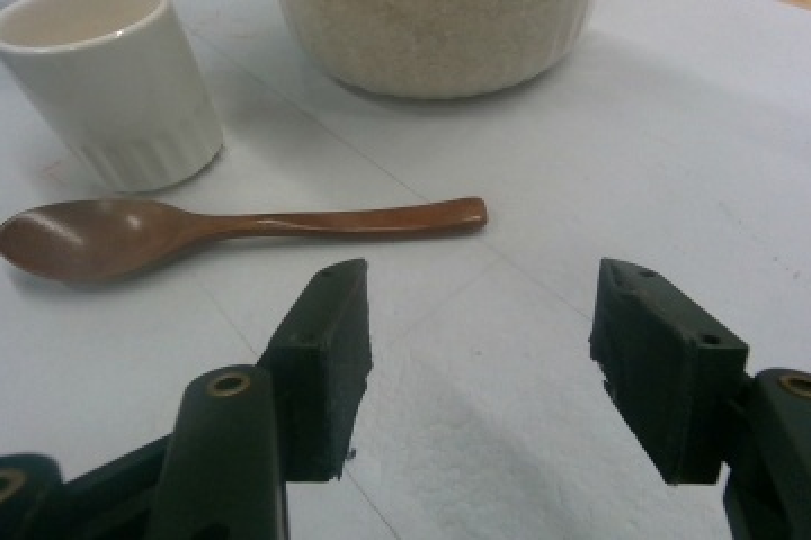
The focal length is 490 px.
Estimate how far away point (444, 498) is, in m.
0.14
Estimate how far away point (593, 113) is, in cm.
24.9
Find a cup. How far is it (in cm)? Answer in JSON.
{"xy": [113, 91], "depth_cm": 17.9}
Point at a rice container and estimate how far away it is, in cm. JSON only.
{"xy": [435, 39], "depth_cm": 21.2}
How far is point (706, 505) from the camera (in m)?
0.13
